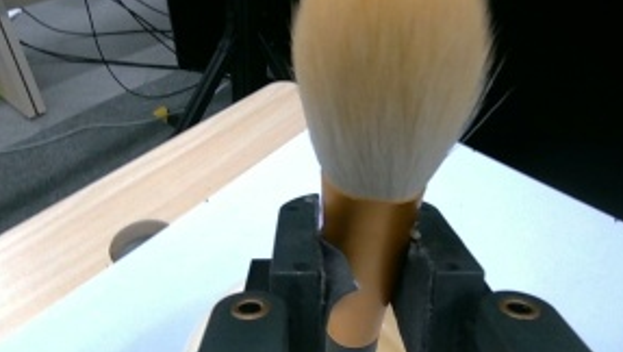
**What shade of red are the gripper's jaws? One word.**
Black

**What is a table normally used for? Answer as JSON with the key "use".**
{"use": "holding things up on a flat surface"}

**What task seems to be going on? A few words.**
gripping a makeup brush

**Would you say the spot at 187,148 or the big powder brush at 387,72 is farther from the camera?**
The spot at 187,148

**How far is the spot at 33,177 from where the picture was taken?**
1.3 meters

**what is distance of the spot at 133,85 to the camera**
1.7 meters

